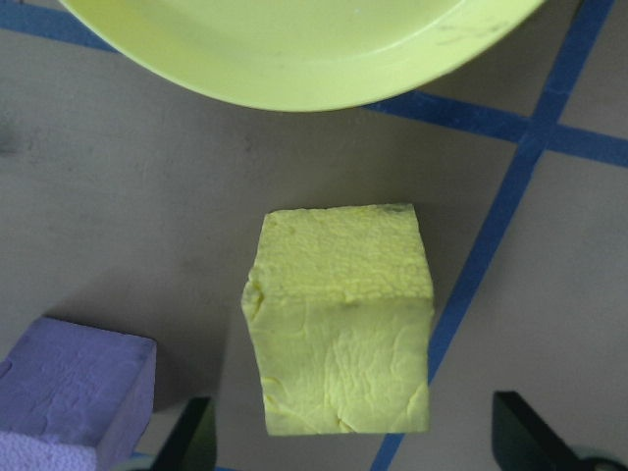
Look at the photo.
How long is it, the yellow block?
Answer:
83 mm
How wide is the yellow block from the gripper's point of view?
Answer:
56 mm
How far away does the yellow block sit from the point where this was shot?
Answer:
136 mm
